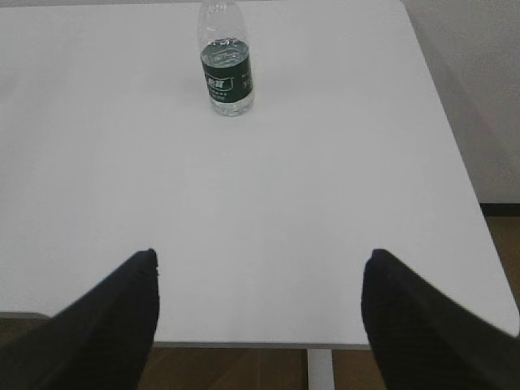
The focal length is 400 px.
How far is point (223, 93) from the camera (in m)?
0.484
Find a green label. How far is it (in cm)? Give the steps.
Pixel: (230, 84)
Edge pixels: (206, 83), (251, 78)
Apparent span = sqrt((251 - 206)**2 + (83 - 78)**2) = 45 px
Actual span ~ 5.5 cm
Depth = focal length * actual span / apparent span = 400 * 5.5 / 45 = 48.9 cm
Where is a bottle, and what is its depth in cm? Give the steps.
Pixel: (223, 32)
Edge pixels: (201, 60), (249, 54)
Apparent span = sqrt((249 - 201)**2 + (60 - 54)**2) = 48 px
Actual span ~ 5.5 cm
Depth = focal length * actual span / apparent span = 400 * 5.5 / 48 = 45.8 cm
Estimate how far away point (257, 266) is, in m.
0.385
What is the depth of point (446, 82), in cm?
83.3
